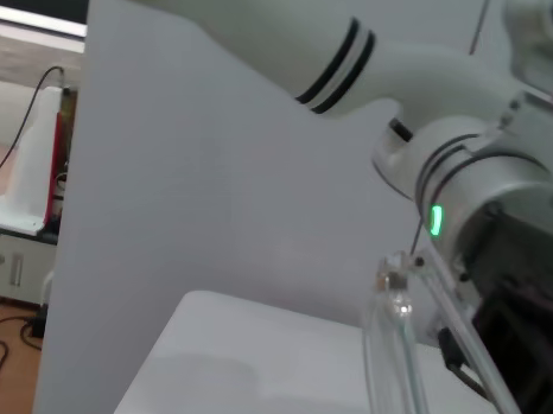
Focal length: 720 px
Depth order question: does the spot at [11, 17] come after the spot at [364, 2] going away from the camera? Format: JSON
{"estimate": true}
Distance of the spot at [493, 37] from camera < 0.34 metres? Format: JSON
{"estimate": false}
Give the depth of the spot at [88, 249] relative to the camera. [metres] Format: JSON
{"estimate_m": 0.807}
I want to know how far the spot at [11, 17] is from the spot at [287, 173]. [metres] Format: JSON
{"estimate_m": 2.180}
